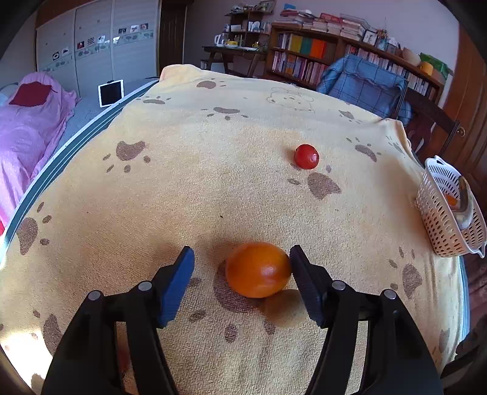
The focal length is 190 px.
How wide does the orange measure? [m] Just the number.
0.041
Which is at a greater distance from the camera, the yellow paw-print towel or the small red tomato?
small red tomato
